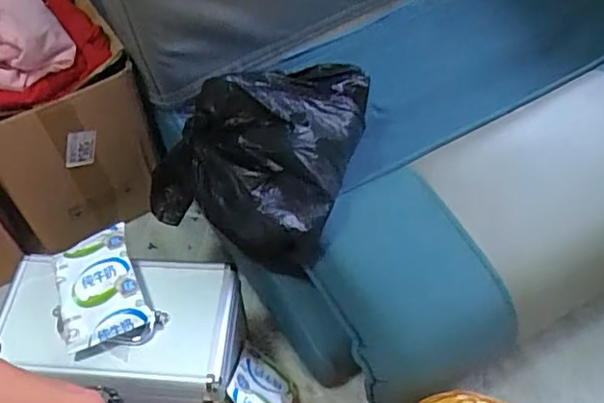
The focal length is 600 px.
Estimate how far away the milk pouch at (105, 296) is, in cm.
69.7
